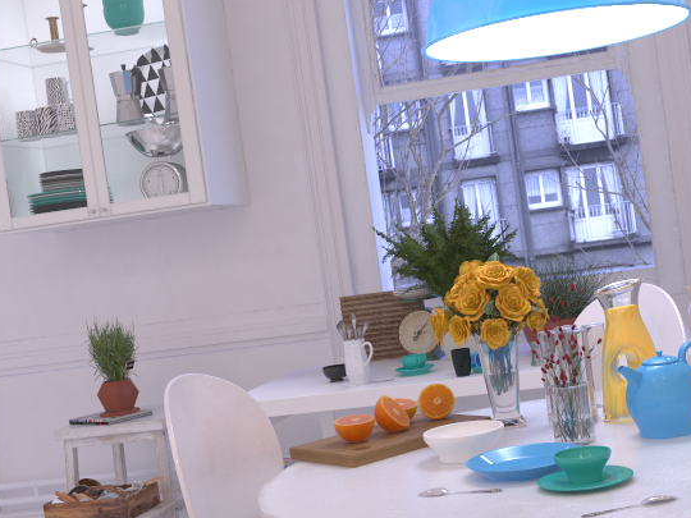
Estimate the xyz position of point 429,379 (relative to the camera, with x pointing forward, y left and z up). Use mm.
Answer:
(3264, -242, -347)

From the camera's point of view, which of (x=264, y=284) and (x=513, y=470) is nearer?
(x=513, y=470)

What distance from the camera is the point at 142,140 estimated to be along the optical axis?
160 inches

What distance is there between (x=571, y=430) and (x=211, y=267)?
2.65m

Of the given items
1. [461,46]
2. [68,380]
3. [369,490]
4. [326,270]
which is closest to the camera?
[369,490]

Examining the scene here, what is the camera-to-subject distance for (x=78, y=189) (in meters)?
4.14

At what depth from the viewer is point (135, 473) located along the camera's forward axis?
4505 millimetres

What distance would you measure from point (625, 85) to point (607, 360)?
5401 mm

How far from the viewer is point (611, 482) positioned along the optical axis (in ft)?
5.36

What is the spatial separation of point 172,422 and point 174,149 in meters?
2.24

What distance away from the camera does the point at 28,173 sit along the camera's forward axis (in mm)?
4193

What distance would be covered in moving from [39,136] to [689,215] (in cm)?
233

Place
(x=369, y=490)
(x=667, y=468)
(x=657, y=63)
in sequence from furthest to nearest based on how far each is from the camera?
1. (x=657, y=63)
2. (x=369, y=490)
3. (x=667, y=468)

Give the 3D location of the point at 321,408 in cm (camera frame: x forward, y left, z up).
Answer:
(329, 7, -43)

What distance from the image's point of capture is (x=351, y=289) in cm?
430

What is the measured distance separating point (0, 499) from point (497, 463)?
3.27 metres

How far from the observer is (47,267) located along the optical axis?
464 centimetres

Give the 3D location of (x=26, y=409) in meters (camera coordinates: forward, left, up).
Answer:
(4.69, 1.27, -0.60)

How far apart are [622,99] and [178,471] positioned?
232 inches

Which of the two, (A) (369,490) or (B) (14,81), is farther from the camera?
(B) (14,81)

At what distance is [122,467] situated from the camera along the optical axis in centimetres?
434

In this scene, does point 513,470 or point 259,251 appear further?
point 259,251

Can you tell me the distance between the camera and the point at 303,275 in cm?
435
